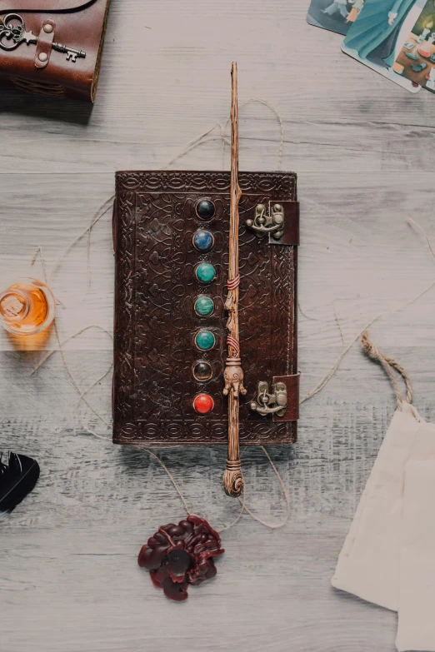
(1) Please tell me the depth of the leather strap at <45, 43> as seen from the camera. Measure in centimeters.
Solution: The leather strap at <45, 43> appears at a camera distance of 63.8cm.
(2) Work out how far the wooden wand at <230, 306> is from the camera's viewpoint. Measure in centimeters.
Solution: The wooden wand at <230, 306> sits 62.7cm from the camera.
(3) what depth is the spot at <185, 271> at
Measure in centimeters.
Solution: Looking through the camera, the spot at <185, 271> is about 64.4cm away.
